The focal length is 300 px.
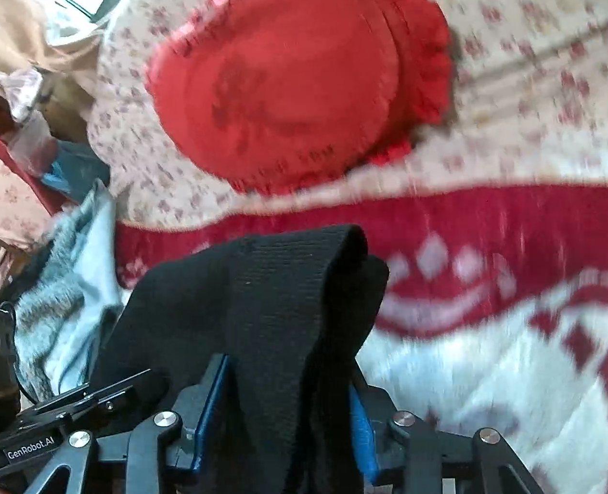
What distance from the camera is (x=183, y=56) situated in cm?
30.2

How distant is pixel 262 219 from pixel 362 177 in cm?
13.1

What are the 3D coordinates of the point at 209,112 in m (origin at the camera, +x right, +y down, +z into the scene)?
(-0.118, -0.178, 0.345)

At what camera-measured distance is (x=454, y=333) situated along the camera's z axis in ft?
0.483

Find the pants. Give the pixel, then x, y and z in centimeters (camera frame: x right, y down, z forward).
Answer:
(276, 311), at (-0.9, 2.2, 9.8)

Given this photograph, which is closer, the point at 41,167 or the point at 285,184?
the point at 285,184

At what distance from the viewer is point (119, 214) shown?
59.9 cm

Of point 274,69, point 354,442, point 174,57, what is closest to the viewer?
point 354,442

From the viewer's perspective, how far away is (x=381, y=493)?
0.113 meters

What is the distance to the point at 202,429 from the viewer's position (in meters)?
0.066

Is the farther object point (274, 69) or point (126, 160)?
point (126, 160)

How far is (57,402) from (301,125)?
341mm

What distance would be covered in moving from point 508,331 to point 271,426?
0.435 feet

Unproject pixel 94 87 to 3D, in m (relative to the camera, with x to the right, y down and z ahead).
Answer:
(-0.792, -0.671, 0.832)

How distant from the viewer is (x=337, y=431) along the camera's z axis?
0.080 m

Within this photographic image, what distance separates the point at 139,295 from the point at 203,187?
1.459 feet

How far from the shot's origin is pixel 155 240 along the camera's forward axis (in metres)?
0.519

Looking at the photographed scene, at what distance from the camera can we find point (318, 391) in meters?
0.083
